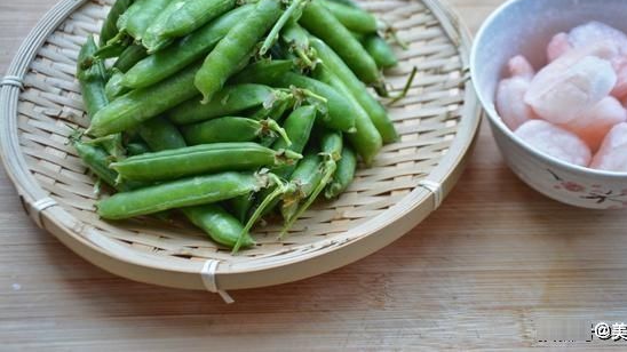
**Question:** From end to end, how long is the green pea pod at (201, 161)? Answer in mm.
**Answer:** about 76 millimetres

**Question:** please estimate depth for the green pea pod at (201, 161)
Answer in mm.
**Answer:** about 463 millimetres

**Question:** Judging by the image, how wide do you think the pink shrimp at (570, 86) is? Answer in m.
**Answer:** about 0.024 metres

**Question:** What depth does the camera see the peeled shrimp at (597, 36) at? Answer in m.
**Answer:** about 0.514 metres

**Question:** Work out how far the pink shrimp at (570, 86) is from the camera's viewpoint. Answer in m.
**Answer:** about 0.474 metres

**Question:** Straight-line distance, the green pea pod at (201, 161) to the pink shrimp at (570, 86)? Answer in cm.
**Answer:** about 15.4 centimetres

